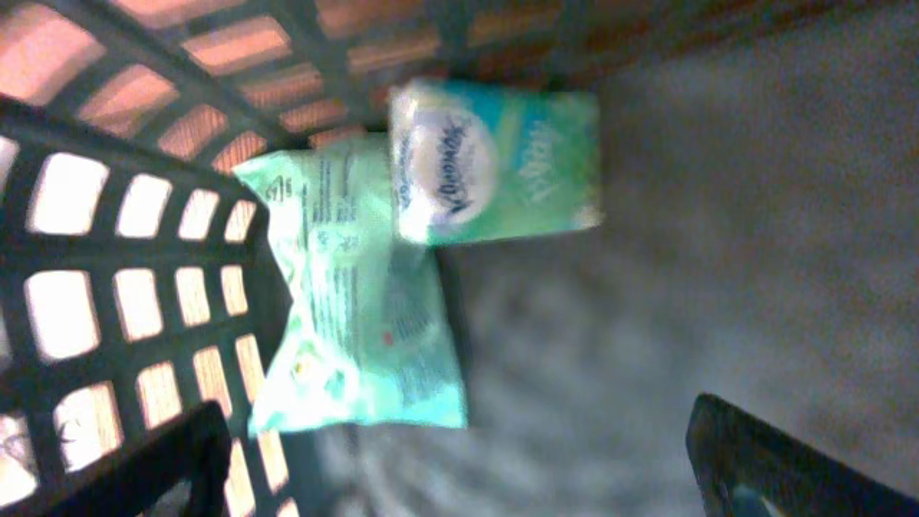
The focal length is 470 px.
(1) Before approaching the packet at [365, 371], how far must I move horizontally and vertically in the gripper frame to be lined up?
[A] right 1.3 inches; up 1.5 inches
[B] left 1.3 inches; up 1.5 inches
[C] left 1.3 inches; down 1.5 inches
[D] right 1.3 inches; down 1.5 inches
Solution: [C]
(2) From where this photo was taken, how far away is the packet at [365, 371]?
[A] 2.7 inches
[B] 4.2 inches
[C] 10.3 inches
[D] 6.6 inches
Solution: [D]
